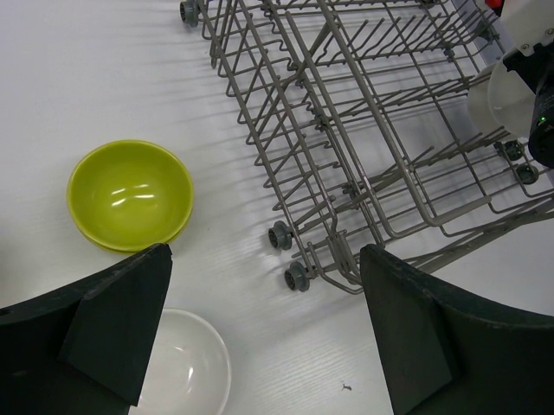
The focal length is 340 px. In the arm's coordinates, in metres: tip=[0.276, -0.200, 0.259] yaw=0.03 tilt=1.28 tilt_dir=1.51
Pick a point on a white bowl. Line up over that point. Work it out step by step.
White bowl: pixel (187, 380)
Where the gripper would land: (206, 305)
Offset right in the image ≈ -0.015 m
Offset up in the image ≈ -0.074 m
Image right, in the arm's axes = (cos(yaw), sin(yaw)) = (cos(0.03), sin(0.03)) = (1.000, 0.030)
Image up, in the arm's axes = (-sin(yaw), cos(yaw)) = (-0.030, 1.000)
Move = offset right × image right + offset up × image up = -0.015 × (1.000, 0.030) + (-0.074) × (-0.030, 1.000) = (-0.013, -0.074) m
New position = tip + move = (0.276, -0.200) + (-0.013, -0.074) = (0.263, -0.274) m
Distance to move = √((-0.013)² + (-0.074)²) = 0.075 m
Lined up already (within 0.02 m)? 0.075 ≥ 0.02, so no
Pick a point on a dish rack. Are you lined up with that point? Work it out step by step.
Dish rack: pixel (349, 88)
Where the gripper would land: (206, 305)
Offset right in the image ≈ 0.190 m
Offset up in the image ≈ 0.328 m
Image right, in the arm's axes = (cos(yaw), sin(yaw)) = (cos(0.03), sin(0.03)) = (1.000, 0.030)
Image up, in the arm's axes = (-sin(yaw), cos(yaw)) = (-0.030, 1.000)
Move = offset right × image right + offset up × image up = 0.190 × (1.000, 0.030) + 0.328 × (-0.030, 1.000) = (0.180, 0.334) m
New position = tip + move = (0.276, -0.200) + (0.180, 0.334) = (0.456, 0.134) m
Distance to move = √(0.180² + 0.334²) = 0.379 m
Lined up (within 0.02 m)? 0.379 ≥ 0.02, so no
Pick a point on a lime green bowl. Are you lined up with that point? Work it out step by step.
Lime green bowl: pixel (130, 189)
Where the gripper would land: (206, 305)
Offset right in the image ≈ -0.093 m
Offset up in the image ≈ 0.115 m
Image right, in the arm's axes = (cos(yaw), sin(yaw)) = (cos(0.03), sin(0.03)) = (1.000, 0.030)
Image up, in the arm's axes = (-sin(yaw), cos(yaw)) = (-0.030, 1.000)
Move = offset right × image right + offset up × image up = -0.093 × (1.000, 0.030) + 0.115 × (-0.030, 1.000) = (-0.096, 0.112) m
New position = tip + move = (0.276, -0.200) + (-0.096, 0.112) = (0.180, -0.088) m
Distance to move = √((-0.096)² + 0.112²) = 0.148 m
Lined up (within 0.02 m)? 0.148 ≥ 0.02, so no
